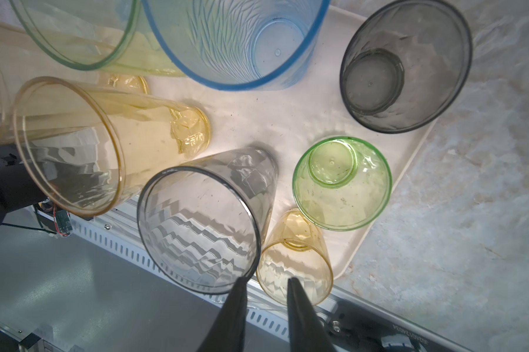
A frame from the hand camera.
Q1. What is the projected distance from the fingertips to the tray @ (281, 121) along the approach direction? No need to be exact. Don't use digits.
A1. one hundred sixty-eight millimetres

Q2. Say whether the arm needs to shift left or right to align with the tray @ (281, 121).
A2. right

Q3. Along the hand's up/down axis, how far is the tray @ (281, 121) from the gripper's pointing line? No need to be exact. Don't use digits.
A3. up: thirty-nine millimetres

